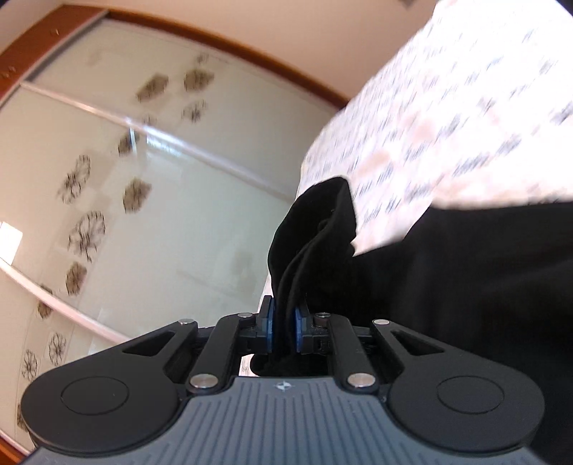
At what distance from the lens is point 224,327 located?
0.279 ft

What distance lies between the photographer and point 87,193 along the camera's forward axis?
32.33 inches

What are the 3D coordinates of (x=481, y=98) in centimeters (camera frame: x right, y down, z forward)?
(21.5, -15.4, 20.1)

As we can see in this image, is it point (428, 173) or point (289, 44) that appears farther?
point (289, 44)

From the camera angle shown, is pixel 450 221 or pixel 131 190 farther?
pixel 131 190

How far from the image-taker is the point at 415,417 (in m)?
0.04

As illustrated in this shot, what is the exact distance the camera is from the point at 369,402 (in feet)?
0.16

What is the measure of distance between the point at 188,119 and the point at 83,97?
1.975 ft

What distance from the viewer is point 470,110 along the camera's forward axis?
216 millimetres

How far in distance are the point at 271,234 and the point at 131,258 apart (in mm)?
548

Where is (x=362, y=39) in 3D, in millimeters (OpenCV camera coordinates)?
(413, -1057, 1072)

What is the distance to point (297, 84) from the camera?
4.676ft

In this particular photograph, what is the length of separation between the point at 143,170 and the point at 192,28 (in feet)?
3.56

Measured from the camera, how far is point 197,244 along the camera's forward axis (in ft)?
3.12

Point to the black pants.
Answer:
(315, 229)

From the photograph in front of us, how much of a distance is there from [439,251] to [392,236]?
95 millimetres

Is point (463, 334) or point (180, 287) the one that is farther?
point (180, 287)

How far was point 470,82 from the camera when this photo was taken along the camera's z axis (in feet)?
0.73
